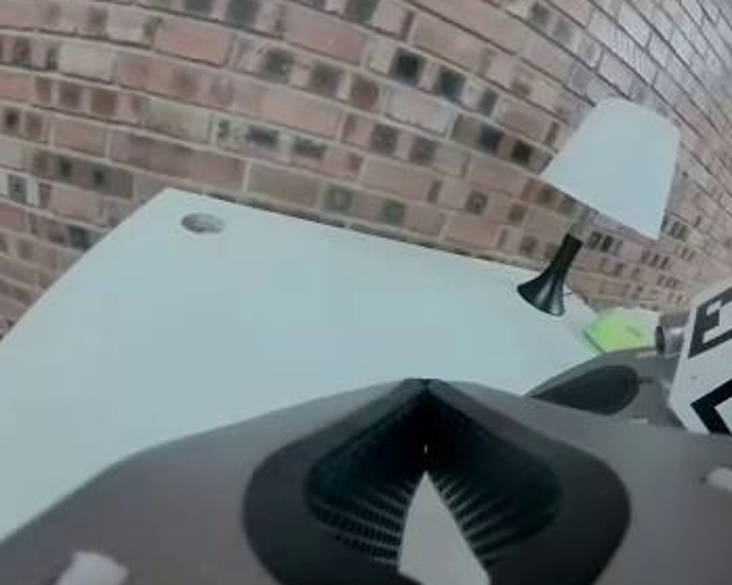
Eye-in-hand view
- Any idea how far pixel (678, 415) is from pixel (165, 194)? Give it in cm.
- 58.4 cm.
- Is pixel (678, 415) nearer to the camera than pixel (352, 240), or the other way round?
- Pixel (678, 415).
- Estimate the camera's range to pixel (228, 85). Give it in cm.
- 39.0 cm.
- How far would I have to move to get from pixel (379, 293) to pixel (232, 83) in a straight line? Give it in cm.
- 36.9 cm.
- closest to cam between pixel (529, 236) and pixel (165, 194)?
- Pixel (165, 194).
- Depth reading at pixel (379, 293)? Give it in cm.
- 40.8 cm.
